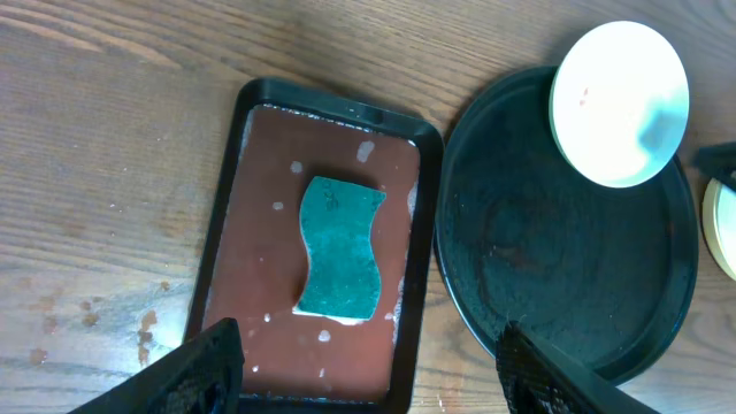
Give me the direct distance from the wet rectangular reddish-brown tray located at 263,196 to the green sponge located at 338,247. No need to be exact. About 8 cm.
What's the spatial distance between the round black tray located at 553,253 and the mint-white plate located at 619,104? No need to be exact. About 21 cm.
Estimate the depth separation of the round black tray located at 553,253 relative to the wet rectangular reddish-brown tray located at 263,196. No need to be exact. About 8 cm.
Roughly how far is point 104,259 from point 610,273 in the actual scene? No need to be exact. About 52 cm.
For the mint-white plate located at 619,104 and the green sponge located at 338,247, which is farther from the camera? The mint-white plate.
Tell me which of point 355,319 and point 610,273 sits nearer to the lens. Point 355,319.
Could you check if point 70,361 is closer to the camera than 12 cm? No.
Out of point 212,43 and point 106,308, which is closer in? Point 106,308.
